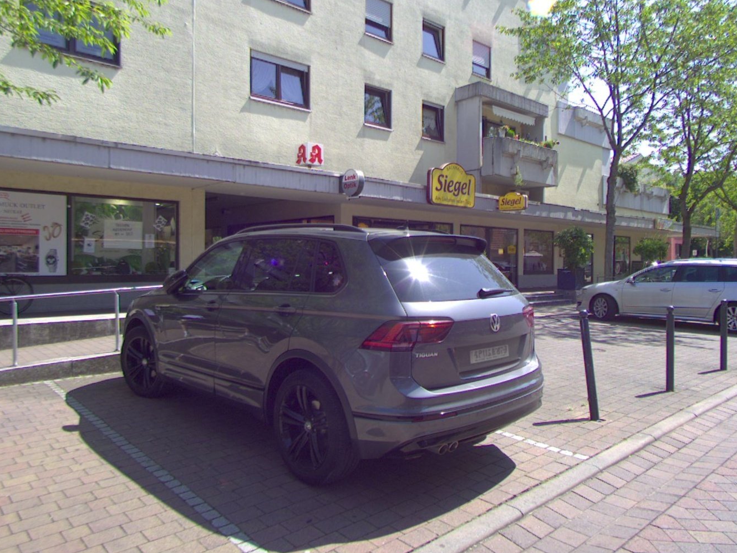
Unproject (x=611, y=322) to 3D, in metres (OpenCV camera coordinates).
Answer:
(5.48, 0.99, 12.70)

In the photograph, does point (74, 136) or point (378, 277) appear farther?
point (74, 136)

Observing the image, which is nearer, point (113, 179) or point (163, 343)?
point (163, 343)

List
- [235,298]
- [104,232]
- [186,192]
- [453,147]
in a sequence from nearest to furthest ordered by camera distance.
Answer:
[235,298]
[104,232]
[186,192]
[453,147]

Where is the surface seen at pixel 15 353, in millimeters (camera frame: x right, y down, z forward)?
(-4778, 1004, 7279)

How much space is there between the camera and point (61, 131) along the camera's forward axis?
11043mm

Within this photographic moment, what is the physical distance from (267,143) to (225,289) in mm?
10649

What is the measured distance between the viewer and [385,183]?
14454 millimetres

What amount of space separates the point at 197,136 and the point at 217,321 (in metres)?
9.88

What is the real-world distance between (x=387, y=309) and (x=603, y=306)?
39.1 feet

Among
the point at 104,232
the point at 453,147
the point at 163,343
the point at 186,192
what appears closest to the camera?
the point at 163,343

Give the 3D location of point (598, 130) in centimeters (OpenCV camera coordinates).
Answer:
(1103, -677, 2678)

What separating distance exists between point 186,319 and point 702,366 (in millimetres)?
6762

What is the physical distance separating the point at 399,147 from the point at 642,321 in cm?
866

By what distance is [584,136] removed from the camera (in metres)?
25.8

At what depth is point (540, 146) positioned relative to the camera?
2014 cm

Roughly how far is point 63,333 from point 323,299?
630 cm

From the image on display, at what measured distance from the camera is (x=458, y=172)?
636 inches

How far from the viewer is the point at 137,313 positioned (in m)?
5.42

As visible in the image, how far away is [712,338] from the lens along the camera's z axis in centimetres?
1049

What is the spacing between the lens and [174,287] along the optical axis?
487 centimetres

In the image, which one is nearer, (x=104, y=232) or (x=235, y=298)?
(x=235, y=298)

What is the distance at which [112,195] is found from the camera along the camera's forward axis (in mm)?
11763
